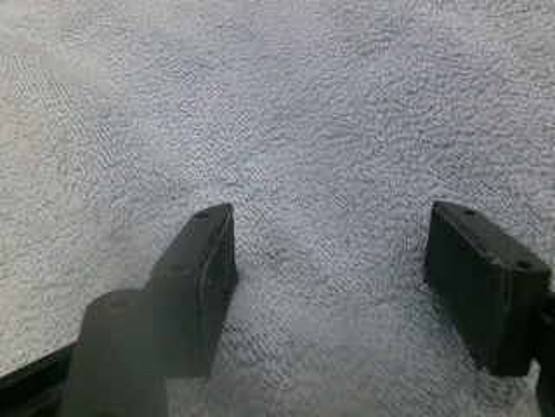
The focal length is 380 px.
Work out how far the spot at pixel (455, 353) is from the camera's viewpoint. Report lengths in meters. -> around 0.090 meters
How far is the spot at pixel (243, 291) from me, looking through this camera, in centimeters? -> around 11.9 centimeters
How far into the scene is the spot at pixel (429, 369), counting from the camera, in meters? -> around 0.090 meters
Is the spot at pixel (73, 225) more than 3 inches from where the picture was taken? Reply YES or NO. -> YES
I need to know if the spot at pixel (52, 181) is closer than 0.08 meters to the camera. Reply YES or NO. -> NO
